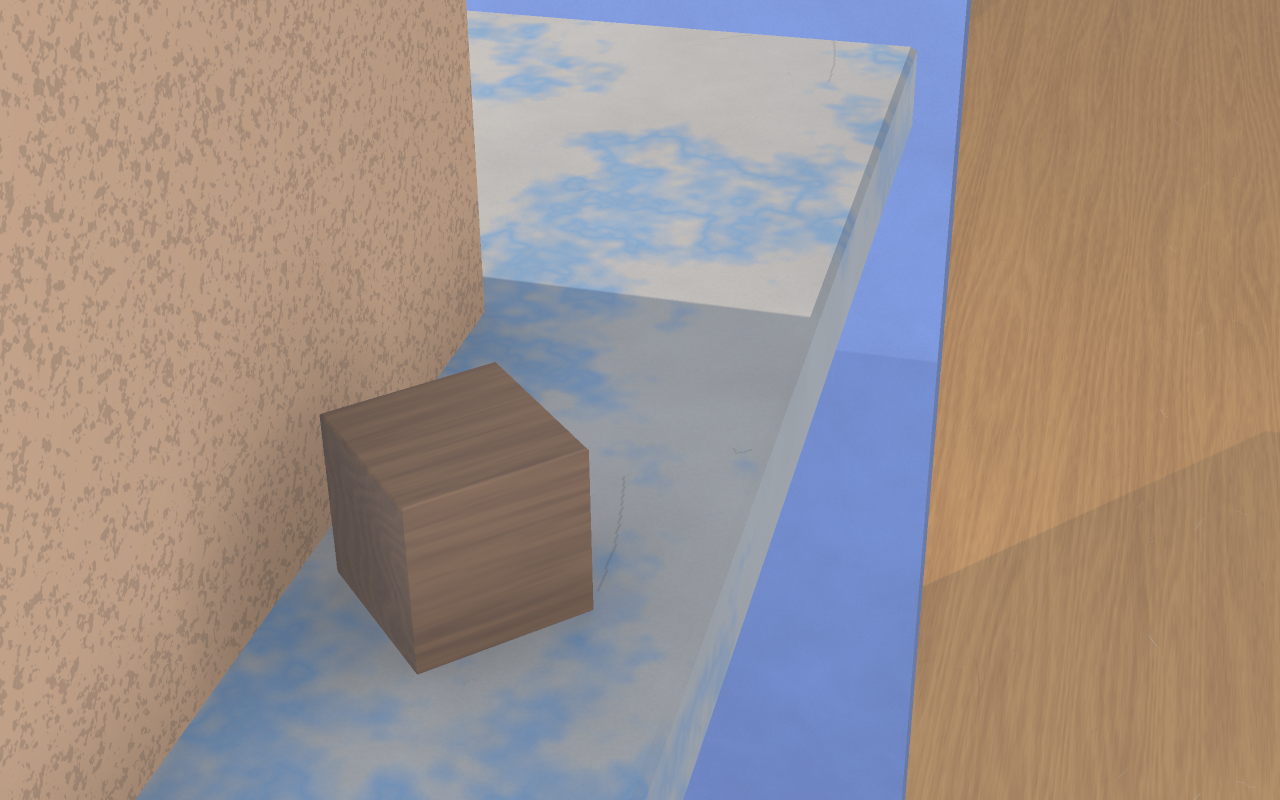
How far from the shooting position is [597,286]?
0.489 m

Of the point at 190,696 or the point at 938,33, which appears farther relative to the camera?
the point at 938,33

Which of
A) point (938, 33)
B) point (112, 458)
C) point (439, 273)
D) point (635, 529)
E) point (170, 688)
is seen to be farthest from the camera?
point (938, 33)

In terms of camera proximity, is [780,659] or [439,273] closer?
[439,273]

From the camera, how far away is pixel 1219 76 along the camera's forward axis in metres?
2.495

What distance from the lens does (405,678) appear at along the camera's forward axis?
14.09 inches

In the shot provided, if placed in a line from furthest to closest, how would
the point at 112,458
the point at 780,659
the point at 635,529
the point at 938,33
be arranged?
the point at 780,659, the point at 938,33, the point at 635,529, the point at 112,458

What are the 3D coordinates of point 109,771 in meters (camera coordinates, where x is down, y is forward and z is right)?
(0.062, 0.321, -0.089)

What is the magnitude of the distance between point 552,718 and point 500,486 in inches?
1.69

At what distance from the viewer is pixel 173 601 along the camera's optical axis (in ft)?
1.099

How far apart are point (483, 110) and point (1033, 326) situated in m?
1.422

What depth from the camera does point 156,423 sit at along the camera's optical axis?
32.0 centimetres

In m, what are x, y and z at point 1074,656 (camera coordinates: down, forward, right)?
(0.199, 1.493, 0.338)

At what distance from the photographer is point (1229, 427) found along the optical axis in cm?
177.2

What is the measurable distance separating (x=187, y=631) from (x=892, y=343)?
0.457 meters

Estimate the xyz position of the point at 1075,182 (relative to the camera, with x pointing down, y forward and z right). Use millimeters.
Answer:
(-252, 2226, 504)

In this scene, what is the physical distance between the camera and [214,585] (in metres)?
0.350

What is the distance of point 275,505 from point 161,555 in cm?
4.5

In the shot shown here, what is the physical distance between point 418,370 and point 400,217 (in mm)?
40

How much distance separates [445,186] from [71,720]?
173 mm

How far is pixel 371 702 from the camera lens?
13.86 inches

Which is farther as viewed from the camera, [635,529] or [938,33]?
[938,33]

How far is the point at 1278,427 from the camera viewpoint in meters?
1.772
